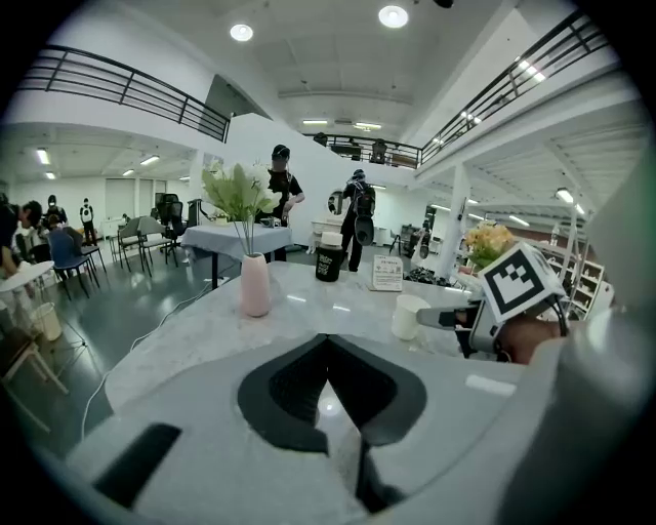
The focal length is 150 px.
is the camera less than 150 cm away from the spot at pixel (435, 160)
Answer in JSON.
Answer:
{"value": false}
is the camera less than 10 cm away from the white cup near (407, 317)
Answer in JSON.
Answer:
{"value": false}
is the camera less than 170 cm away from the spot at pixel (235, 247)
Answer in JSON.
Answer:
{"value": true}
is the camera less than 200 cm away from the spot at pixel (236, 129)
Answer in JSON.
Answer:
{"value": false}
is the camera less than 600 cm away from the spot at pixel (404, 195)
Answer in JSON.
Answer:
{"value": true}
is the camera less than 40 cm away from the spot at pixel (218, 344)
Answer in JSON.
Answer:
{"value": true}
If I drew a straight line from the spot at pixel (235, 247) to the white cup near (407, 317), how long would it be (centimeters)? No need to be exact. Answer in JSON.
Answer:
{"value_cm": 107}
